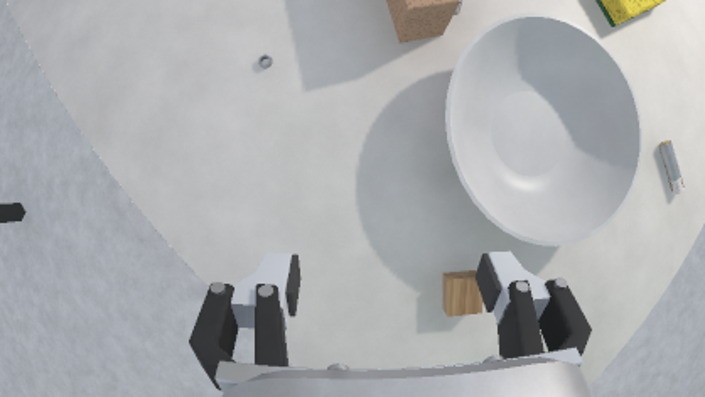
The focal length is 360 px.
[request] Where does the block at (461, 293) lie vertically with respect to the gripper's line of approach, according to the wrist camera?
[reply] 0.106 m down
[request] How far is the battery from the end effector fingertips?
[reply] 0.310 m
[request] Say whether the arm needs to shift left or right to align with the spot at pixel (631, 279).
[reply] right
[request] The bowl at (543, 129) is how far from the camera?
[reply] 0.256 m
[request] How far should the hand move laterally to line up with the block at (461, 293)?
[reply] 0.066 m to the right
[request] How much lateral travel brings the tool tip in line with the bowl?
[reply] 0.139 m to the right
